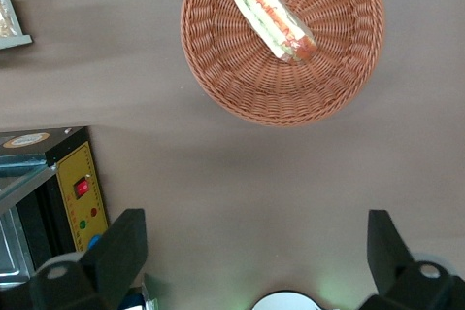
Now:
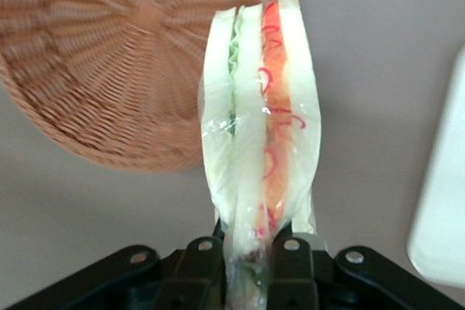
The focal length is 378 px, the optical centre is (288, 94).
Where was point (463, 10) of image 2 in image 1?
out of view
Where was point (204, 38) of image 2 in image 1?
[319, 29]
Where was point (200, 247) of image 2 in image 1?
on the gripper
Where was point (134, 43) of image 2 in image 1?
hidden
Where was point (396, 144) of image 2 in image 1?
[456, 54]
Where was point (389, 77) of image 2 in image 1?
[440, 14]
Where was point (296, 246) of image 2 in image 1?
on the gripper
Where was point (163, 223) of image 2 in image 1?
[322, 155]
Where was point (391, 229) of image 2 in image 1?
out of view
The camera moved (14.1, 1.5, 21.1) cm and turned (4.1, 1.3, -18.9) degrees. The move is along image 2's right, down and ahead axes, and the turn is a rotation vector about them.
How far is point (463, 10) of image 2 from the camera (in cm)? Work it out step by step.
Match in image 1: out of view, so can't triangulate
Depth ~ 37.0 cm
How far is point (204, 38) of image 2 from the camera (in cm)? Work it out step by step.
Match in image 1: (319, 29)
Lens distortion: small
With the camera's turn undone = (319, 29) rotated by (-4.1, -1.3, 18.9) degrees = (325, 68)
Disparity in x = 325 - 204 = 121 px
Pixels from centre = 325 - 288 = 37 px
Depth = (focal length * move right - pixels from centre * move ahead) / disparity = (378 * 14.1 - 37 * 21.1) / 121 = (5329.8 - 780.7) / 121 = 4549.1 / 121 = 37.6 cm
